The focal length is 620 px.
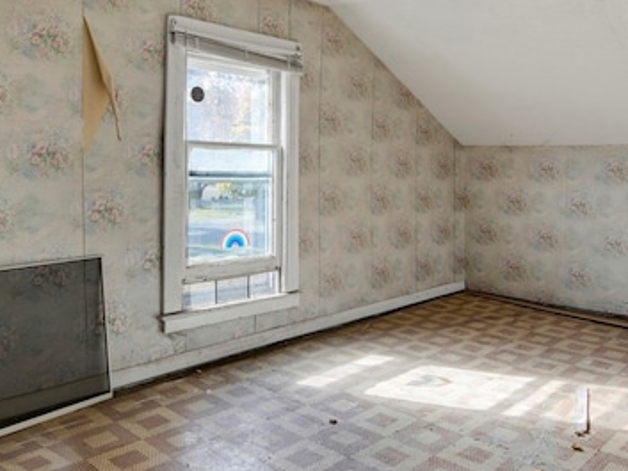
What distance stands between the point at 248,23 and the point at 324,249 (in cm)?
164

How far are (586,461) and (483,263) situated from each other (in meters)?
3.14

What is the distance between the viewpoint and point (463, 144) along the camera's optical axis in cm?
552

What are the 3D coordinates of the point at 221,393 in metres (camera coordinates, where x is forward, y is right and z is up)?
(3.34, -0.47, -0.81)

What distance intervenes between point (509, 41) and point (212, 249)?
2352mm

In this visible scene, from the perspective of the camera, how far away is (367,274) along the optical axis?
4.81 m

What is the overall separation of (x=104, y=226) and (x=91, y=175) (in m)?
0.28

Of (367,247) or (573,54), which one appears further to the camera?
(367,247)

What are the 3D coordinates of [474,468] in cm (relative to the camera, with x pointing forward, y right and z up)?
(248, 63, -91)

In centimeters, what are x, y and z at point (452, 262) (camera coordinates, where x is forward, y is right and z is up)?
(559, 127, -24)

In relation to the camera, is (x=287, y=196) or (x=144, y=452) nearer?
(x=144, y=452)

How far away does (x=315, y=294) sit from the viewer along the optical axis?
4.44m

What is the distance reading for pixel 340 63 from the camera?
4431 mm

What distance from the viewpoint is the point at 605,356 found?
3.77 m

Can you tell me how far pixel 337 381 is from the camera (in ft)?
11.4

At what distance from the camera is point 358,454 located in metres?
2.63

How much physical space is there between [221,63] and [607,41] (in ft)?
7.76

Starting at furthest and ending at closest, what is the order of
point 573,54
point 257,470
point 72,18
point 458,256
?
point 458,256 → point 573,54 → point 72,18 → point 257,470

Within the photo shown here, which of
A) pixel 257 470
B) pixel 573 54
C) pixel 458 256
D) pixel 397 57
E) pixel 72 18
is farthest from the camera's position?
pixel 458 256

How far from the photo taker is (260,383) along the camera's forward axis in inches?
137

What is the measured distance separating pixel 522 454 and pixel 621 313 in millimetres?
2588

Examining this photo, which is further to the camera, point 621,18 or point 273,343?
point 273,343

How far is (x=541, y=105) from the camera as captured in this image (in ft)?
14.7
